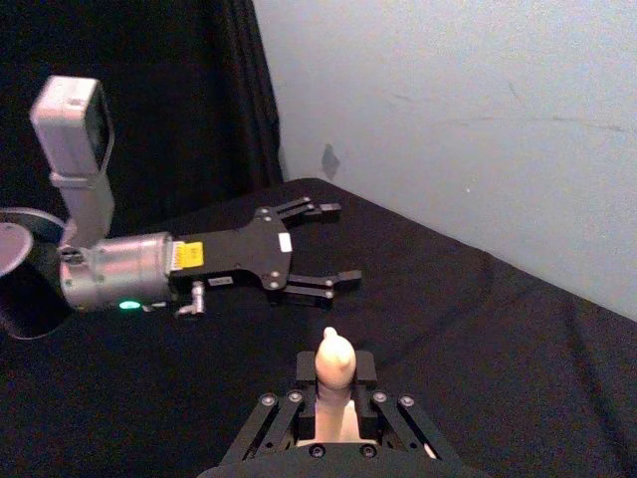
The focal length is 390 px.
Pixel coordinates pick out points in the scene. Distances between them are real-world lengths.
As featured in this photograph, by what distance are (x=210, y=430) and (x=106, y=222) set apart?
7.46 inches

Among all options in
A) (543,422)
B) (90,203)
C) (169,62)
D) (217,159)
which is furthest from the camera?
(217,159)

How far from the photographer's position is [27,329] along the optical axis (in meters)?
0.300

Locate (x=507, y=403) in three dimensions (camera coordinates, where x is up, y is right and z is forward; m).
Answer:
(-0.132, 0.153, 0.312)

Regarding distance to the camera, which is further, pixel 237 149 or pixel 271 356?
pixel 237 149

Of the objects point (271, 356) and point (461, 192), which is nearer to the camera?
point (271, 356)

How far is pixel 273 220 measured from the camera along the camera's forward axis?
0.337 meters

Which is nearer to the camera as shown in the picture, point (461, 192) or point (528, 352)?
point (528, 352)

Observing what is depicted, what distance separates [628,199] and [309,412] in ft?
1.204

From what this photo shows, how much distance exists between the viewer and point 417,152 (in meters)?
0.557

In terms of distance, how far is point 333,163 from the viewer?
0.762 metres

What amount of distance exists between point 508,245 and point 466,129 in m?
0.149

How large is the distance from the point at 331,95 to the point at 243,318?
431 mm

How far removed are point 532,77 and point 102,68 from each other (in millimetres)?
728

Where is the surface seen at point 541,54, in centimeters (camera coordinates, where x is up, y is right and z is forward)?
(17.5, 21.3, 36.6)

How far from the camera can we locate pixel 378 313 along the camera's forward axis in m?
0.431

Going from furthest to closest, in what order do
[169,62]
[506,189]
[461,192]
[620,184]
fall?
[169,62] → [461,192] → [506,189] → [620,184]

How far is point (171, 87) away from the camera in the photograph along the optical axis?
31.78 inches

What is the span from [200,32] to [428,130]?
21.86 inches

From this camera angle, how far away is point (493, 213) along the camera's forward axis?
48.1cm

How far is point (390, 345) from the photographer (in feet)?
1.266

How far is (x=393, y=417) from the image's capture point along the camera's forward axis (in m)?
0.122

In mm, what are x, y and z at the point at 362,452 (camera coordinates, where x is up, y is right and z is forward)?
(-53, 12, 97)
